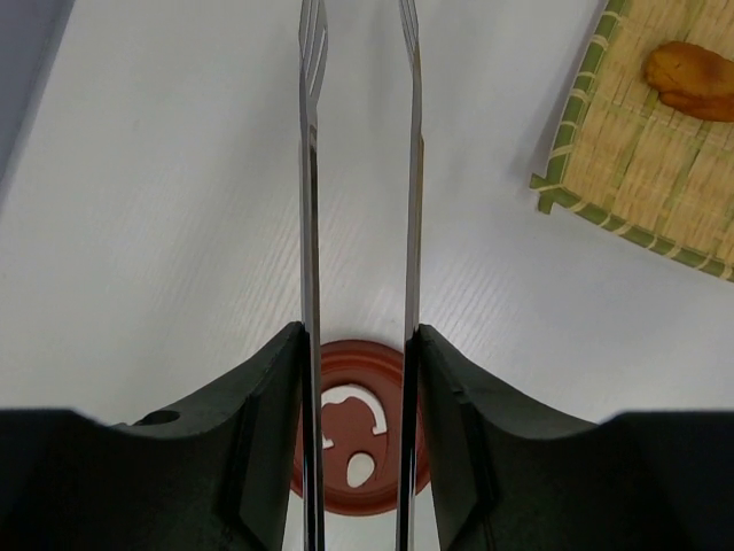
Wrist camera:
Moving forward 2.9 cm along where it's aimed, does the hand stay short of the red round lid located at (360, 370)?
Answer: Yes
